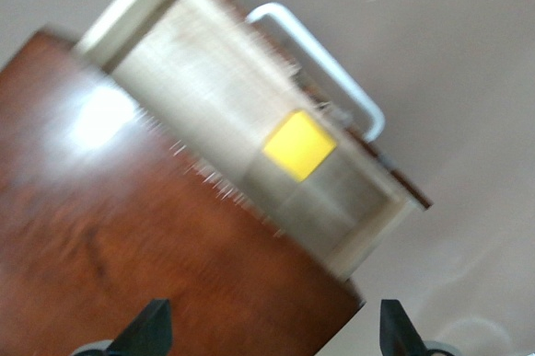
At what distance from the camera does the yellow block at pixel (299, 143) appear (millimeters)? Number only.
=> 331
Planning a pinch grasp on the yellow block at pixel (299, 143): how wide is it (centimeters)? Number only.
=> 5.2
